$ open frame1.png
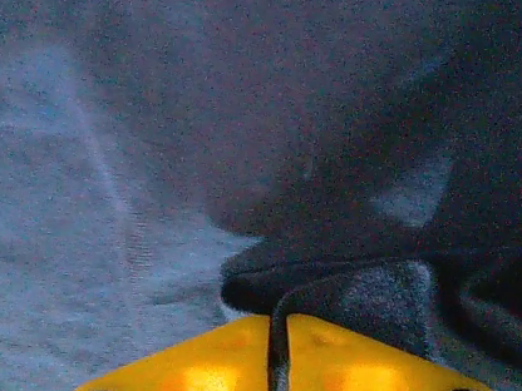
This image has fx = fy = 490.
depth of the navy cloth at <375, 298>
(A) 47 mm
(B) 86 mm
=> B
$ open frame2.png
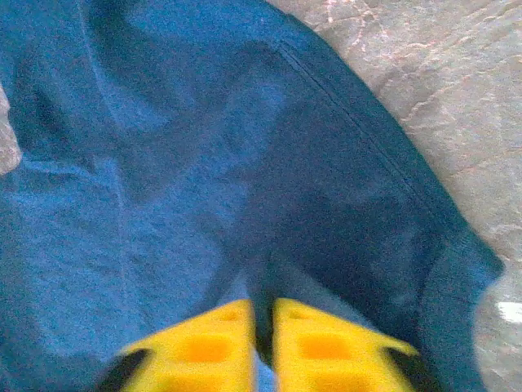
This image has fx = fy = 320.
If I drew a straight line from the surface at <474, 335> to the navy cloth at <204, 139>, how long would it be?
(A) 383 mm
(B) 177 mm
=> B
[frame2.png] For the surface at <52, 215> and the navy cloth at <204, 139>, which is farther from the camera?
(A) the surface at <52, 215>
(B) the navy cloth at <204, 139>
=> A
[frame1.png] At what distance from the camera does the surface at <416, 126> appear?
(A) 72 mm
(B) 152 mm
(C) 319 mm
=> A
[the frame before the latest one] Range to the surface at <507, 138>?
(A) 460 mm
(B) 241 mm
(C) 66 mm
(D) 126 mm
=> C
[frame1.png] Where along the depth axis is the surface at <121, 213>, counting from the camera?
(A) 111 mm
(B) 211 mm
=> A
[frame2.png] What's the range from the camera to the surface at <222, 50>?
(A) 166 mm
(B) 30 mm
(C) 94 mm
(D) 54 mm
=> A
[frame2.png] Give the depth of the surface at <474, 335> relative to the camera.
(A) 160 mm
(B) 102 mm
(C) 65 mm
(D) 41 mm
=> A
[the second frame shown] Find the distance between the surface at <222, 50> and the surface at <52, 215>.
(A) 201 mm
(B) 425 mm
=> A
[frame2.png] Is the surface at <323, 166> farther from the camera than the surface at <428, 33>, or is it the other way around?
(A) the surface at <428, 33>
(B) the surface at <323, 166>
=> B
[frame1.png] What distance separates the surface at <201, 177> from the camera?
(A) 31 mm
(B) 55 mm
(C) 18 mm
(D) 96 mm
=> D
